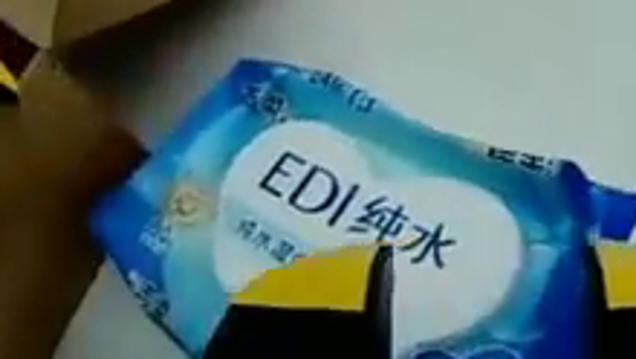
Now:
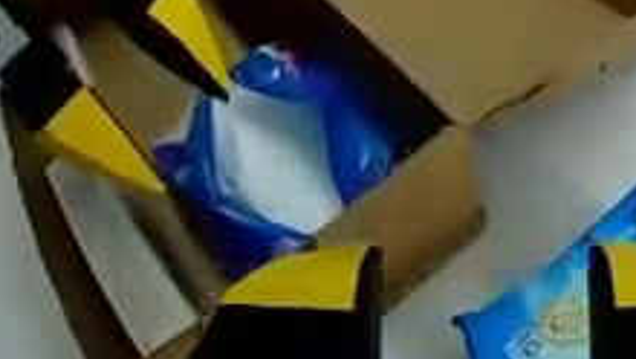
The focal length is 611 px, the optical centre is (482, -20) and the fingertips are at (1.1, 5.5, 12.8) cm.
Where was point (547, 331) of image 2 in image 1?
[175, 216]
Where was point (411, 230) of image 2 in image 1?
[59, 160]
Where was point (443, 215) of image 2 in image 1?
[79, 142]
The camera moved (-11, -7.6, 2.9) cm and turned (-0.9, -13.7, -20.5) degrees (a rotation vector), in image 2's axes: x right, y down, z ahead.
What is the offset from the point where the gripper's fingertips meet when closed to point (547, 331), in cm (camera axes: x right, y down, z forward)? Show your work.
Same point in image 1: (175, 216)
Lens distortion: too large to triangulate
Depth by eye ≈ 18.6 cm
Right of the camera ≈ 2.3 cm
Down from the camera ≈ 12.2 cm
From the fingertips = (right, down, depth) - fingertips = (2.3, 12.2, 18.6) - (1.1, 5.5, 12.8) = (1.2, 6.7, 5.8) cm
If I closed now, would that point be between the fingertips? no
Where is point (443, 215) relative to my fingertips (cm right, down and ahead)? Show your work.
Same point in image 1: (79, 142)
Lens distortion: noticeable, but triangulation still works here
With the camera's turn undone = (79, 142) rotated by (0.9, 13.7, 20.5) degrees = (237, 4)
Parallax in y = 4 - 215 = -211 px
Pixels from centre = 4 - (-20) = 24 px
Depth = (focal length * move down - pixels from centre * move ahead) / parallax = (611 * (-7.6) - 24 * 2.9) / (-211) = (-4643.6 - 69.6) / (-211) = -4713.2 / (-211) = 22.3 cm
Right of the camera ≈ -1.5 cm
Down from the camera ≈ 9.1 cm
From the fingertips = (right, down, depth) - fingertips = (-1.5, 9.1, 22.3) - (1.1, 5.5, 12.8) = (-2.6, 3.6, 9.5) cm
If I closed now, would that point be between the fingertips? no
